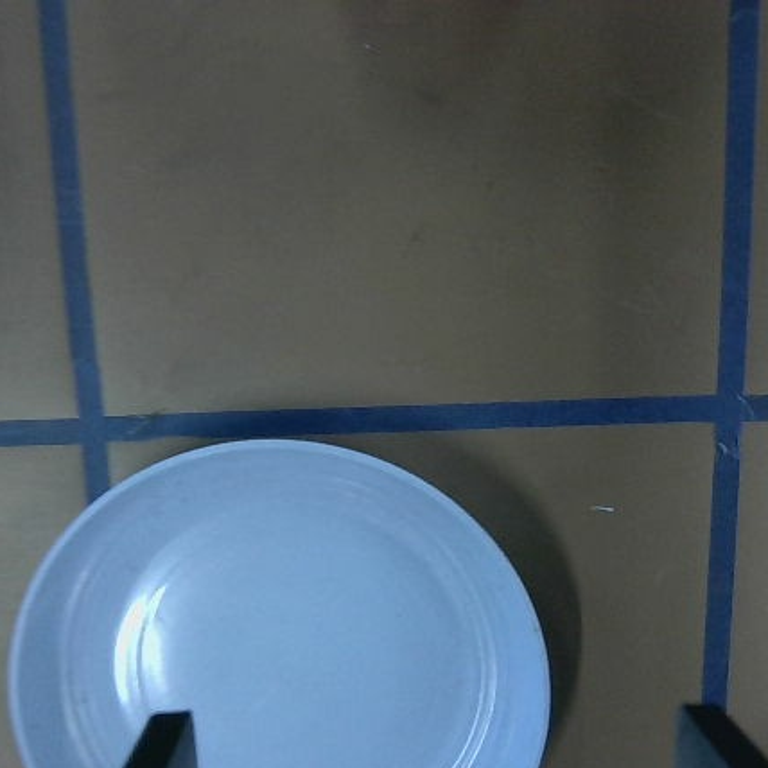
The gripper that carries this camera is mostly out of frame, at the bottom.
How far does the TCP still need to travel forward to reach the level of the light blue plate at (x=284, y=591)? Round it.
16 cm.

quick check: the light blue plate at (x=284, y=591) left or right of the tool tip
Left.

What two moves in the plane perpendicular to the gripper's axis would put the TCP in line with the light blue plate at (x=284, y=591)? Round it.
Left by 5 cm and down by 2 cm.

